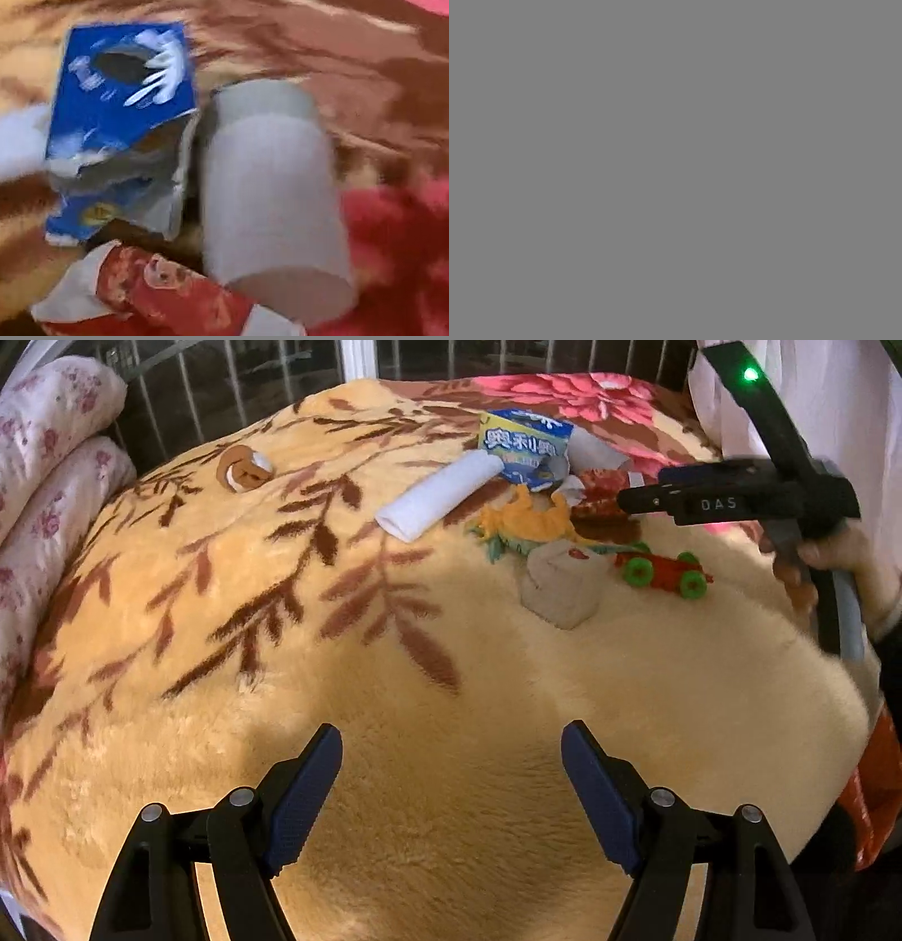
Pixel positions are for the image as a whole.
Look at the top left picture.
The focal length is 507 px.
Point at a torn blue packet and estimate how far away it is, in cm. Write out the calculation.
Location: (117, 127)
Endpoints: (48, 135), (193, 135)
Size in the image = 193 - 48 = 145 px
Actual size ≈ 4.6 cm
Distance = focal length * actual size / size in the image = 507 * 4.6 / 145 = 16.1 cm
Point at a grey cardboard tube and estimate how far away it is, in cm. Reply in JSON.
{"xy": [273, 209], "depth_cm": 14.6}
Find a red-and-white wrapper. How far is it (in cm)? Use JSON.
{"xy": [182, 328], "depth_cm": 13.7}
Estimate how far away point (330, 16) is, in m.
0.299
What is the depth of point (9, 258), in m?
0.187
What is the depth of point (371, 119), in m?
0.236
